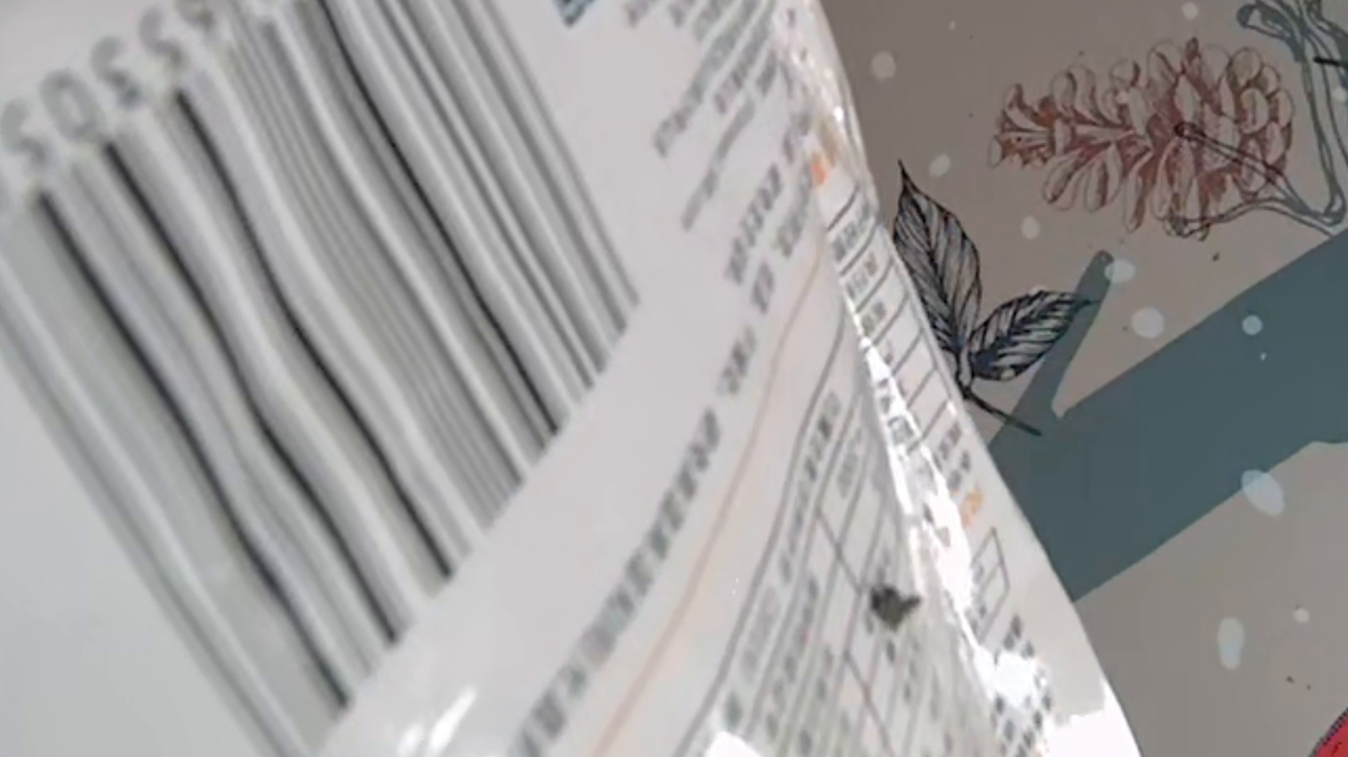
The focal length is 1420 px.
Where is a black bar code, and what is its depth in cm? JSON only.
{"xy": [278, 247], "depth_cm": 6.7}
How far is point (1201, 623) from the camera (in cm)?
75.0
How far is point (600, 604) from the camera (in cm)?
8.4
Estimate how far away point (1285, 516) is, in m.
0.756
